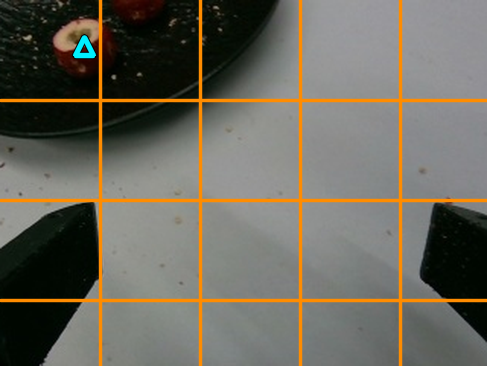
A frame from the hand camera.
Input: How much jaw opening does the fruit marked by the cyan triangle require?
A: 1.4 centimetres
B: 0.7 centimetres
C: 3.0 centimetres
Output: C
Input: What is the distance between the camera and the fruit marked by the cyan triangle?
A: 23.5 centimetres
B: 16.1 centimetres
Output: B
